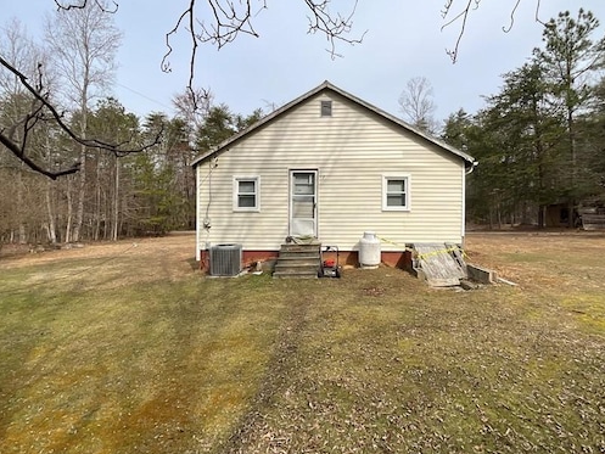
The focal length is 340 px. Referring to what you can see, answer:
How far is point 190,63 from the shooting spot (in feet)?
5.87

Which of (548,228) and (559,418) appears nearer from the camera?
(559,418)

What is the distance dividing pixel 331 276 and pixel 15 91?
16.3 metres

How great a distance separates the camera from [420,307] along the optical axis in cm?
612

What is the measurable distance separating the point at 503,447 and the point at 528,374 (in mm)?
1371

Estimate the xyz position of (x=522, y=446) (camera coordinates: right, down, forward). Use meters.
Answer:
(1.75, 1.74, 2.57)

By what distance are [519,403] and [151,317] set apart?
577cm

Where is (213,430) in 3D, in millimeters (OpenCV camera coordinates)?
(-774, 1796, 3070)

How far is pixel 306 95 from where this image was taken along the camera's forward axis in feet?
33.5

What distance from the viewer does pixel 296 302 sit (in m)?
6.77

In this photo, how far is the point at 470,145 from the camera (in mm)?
32051

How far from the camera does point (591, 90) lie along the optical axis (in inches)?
873

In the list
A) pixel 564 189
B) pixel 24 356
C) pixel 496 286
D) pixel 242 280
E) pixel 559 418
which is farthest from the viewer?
pixel 564 189

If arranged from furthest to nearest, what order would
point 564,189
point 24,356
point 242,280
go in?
1. point 564,189
2. point 242,280
3. point 24,356

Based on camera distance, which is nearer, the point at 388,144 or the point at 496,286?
the point at 496,286

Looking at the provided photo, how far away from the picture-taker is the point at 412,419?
2991 millimetres

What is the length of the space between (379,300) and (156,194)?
24.0 m

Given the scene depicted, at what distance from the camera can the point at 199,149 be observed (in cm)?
3255

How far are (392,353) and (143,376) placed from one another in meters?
3.02

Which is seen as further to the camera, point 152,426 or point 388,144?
point 388,144

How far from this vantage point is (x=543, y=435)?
268 cm

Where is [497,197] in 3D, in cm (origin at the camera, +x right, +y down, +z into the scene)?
(1875, -281, 3116)

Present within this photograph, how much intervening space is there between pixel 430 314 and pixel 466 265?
144 inches
